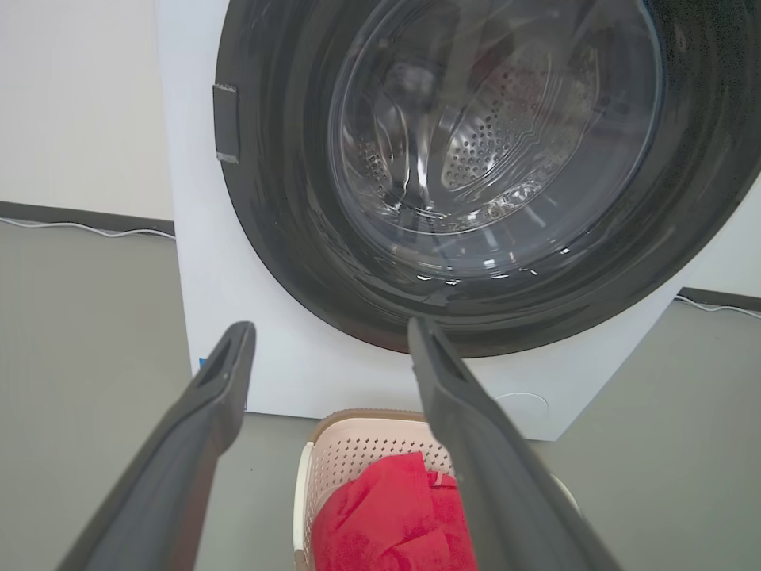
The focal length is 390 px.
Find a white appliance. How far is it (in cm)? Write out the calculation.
Position in the image: (474, 163)
Edge pixels: (176, 220), (725, 220)
Apparent size = 725 - 176 = 549 px
Real size: about 59.7 cm
Distance = focal length * real size / apparent size = 390 * 59.7 / 549 = 42.4 cm
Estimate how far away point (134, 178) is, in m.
1.157
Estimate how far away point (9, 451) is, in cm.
59.0
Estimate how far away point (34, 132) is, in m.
1.080
